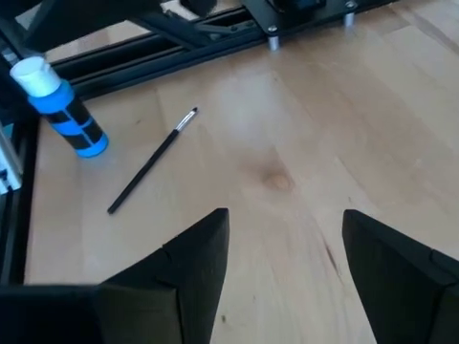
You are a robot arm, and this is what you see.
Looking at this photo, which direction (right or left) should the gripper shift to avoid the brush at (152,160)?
Right.

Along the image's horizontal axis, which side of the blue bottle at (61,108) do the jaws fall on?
Right.

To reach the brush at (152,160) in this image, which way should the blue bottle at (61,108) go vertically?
Down.

